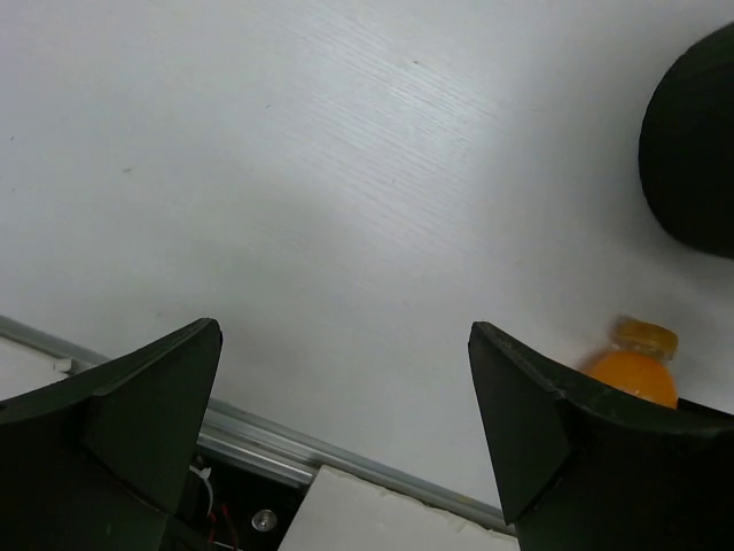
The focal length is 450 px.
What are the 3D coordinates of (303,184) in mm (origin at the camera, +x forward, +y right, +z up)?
(328, -40, 69)

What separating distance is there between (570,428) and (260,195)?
11.13 inches

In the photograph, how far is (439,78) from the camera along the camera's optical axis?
326 mm

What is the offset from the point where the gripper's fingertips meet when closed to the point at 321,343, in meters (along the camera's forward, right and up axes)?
(0.203, -0.023, -0.033)

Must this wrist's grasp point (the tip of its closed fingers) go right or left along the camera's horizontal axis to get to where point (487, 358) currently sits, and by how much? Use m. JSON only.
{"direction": "right", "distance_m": 0.043}

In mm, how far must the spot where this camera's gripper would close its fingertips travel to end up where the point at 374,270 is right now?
199

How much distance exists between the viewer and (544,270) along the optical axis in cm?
36.3

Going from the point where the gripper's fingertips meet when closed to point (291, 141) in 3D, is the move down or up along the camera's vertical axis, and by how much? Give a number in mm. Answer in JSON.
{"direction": "up", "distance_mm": 115}

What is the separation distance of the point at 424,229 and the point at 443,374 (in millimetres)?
121

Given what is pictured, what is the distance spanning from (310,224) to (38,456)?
0.28 metres

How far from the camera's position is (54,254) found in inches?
12.40

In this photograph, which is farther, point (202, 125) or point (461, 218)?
point (461, 218)

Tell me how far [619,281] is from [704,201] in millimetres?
88

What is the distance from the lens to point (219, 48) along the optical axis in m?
0.30

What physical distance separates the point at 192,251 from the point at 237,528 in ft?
0.75

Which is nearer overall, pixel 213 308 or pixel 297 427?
pixel 213 308

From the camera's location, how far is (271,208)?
0.33 meters

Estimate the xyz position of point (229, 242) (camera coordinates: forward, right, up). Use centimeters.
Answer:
(32.9, -9.4, 2.7)

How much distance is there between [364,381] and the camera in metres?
0.36

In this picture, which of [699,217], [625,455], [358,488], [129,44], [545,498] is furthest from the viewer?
[358,488]

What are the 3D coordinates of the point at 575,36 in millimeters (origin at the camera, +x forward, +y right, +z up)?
(332, 162, 181)

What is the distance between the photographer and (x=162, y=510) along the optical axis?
10.8cm

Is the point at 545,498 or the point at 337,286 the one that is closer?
the point at 545,498

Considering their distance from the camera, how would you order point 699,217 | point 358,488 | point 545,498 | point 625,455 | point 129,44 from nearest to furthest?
point 625,455 < point 545,498 < point 129,44 < point 699,217 < point 358,488

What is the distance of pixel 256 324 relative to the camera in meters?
0.34

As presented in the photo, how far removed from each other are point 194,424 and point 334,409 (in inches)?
9.66

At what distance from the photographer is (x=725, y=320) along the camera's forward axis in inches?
15.47
